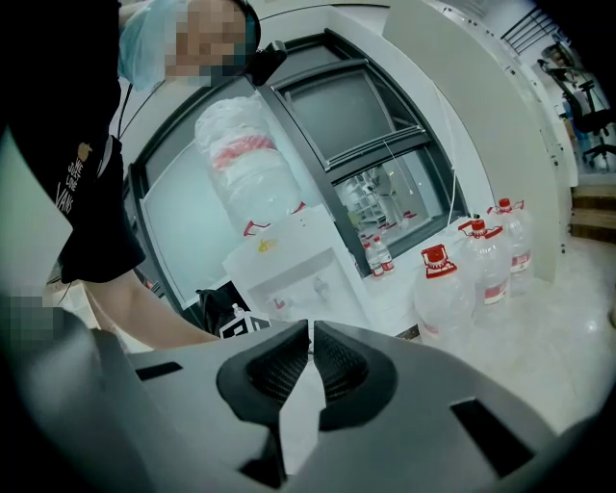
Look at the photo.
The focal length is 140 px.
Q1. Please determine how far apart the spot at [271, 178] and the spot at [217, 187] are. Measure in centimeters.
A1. 18.6 centimeters

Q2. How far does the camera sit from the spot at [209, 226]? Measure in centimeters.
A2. 107.3 centimeters

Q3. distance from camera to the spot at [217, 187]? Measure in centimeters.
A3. 39.2 centimeters

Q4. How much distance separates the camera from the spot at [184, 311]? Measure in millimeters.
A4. 1176 millimeters

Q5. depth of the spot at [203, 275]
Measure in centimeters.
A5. 114.9 centimeters

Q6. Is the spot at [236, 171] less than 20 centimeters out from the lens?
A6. no

